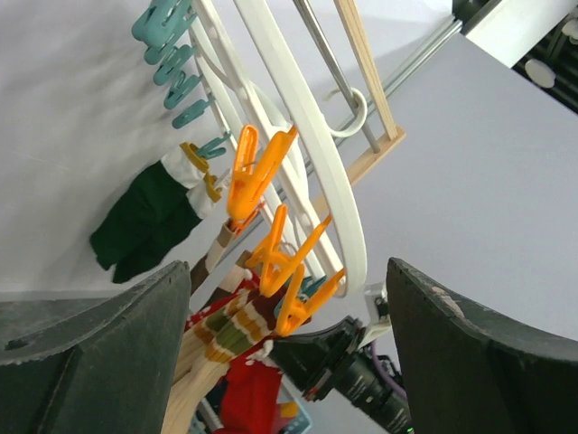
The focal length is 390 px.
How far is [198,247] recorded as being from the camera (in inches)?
36.90

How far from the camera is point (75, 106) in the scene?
1.556 feet

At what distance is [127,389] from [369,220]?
0.841m

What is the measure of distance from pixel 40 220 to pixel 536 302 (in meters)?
0.891

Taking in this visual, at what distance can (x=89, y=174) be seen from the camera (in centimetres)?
56.4

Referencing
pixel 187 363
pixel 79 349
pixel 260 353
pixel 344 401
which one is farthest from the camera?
pixel 344 401

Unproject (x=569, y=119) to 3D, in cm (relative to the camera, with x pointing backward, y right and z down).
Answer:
(-79.6, 57.9, -20.0)

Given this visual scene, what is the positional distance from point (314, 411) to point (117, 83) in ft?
2.518

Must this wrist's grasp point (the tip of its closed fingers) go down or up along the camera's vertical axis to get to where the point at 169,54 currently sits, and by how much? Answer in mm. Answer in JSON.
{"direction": "up", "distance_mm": 227}

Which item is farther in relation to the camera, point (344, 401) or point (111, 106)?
point (344, 401)

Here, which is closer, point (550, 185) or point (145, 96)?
point (145, 96)

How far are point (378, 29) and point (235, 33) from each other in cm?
32.2

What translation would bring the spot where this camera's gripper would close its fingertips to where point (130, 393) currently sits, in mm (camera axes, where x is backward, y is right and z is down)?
(56, -37, 23)

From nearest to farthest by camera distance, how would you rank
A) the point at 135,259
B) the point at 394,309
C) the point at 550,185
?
the point at 394,309, the point at 135,259, the point at 550,185

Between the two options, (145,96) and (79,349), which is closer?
(79,349)

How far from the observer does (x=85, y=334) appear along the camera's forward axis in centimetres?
8.0

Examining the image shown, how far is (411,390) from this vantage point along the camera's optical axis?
11.6 cm

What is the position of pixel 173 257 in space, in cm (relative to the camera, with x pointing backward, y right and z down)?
(-88.5, -26.1, 9.1)

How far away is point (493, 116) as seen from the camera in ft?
2.777

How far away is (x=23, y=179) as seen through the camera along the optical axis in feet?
1.631

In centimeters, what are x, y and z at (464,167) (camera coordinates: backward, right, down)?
(-85.1, 38.5, -10.8)

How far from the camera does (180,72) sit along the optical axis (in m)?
0.543

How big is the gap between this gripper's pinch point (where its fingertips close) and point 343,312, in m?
0.778

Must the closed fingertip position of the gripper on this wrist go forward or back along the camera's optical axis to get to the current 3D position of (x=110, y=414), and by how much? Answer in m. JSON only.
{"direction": "back", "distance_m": 0.067}

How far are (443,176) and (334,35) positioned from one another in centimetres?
39.3

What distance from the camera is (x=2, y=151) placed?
453mm

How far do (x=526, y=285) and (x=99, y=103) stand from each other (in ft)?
2.691
